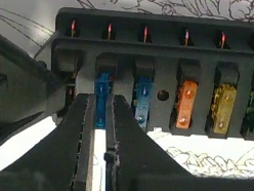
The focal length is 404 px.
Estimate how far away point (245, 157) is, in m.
0.21
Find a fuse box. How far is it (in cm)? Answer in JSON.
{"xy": [163, 48], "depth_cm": 15.9}
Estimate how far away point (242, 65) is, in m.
0.16
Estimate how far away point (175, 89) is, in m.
0.16
